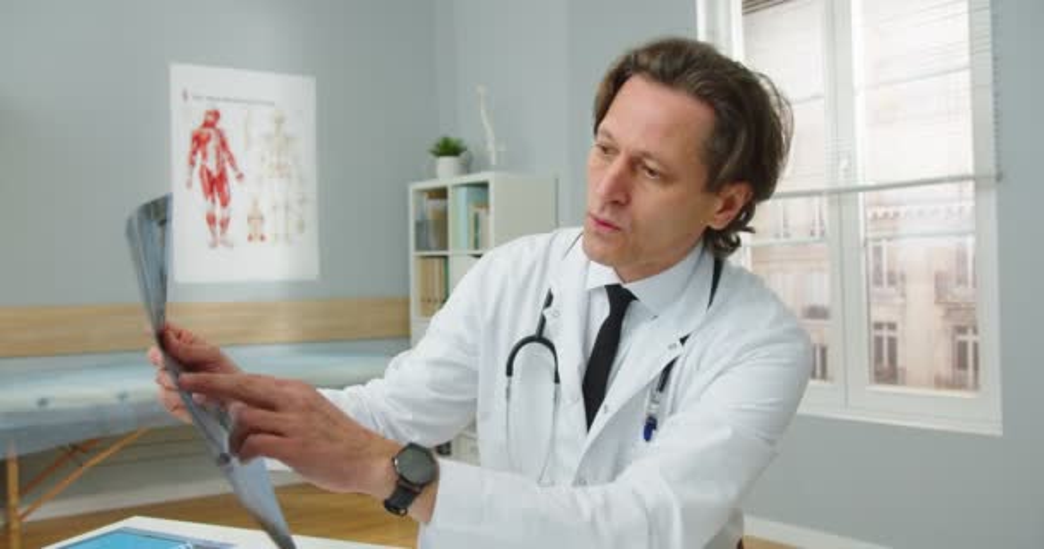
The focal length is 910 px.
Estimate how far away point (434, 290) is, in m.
4.742
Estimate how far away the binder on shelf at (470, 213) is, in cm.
444.9
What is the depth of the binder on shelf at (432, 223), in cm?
467.6
